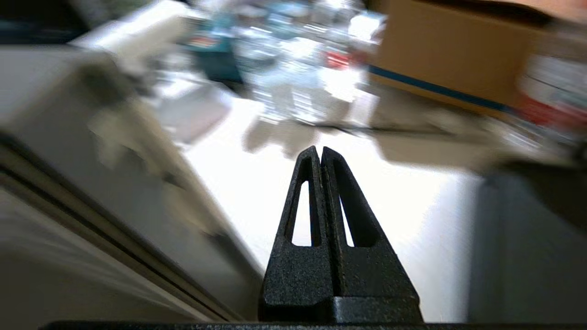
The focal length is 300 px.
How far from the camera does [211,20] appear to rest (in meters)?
0.663

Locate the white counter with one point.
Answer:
[257, 193]

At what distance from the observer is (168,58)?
0.621 metres

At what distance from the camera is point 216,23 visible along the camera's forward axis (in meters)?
0.653

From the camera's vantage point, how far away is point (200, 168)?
520 millimetres

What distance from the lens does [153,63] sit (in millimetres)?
587

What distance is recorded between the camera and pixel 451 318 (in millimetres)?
306
